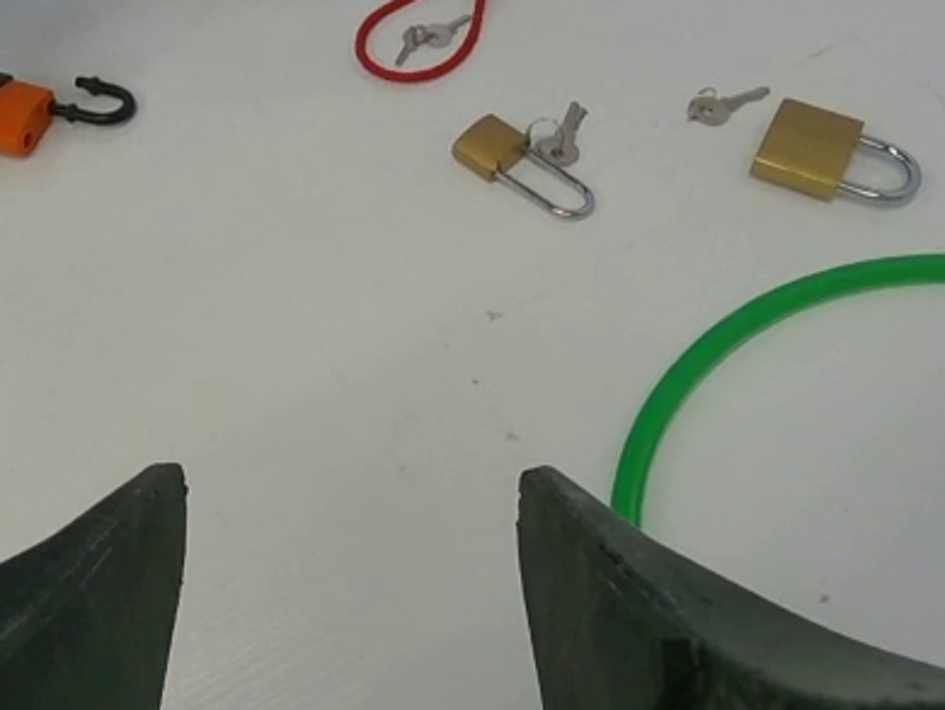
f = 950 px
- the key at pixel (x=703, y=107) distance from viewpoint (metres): 0.477
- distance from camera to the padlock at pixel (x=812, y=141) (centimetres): 44.2
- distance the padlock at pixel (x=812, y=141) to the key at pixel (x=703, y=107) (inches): 2.3
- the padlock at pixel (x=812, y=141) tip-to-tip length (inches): 2.8
